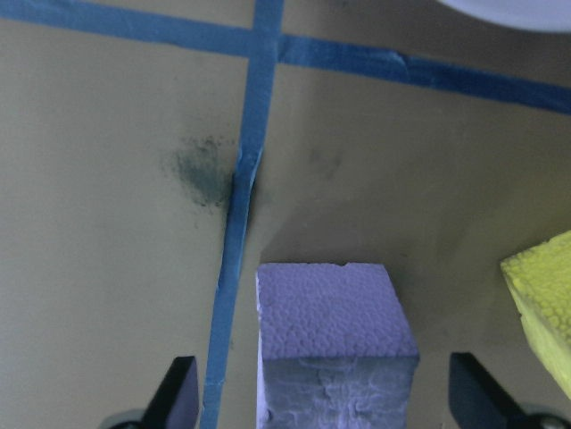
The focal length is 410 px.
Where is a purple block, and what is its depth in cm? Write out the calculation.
Location: (335, 343)
Opposite edges: (259, 346), (416, 346)
Span in the image = 416 - 259 = 157 px
True span ~ 5.6 cm
Depth = focal length * true span / span in the image = 410 * 5.6 / 157 = 14.6 cm
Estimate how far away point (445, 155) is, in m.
0.171
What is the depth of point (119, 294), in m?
0.197
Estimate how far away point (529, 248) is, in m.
0.192
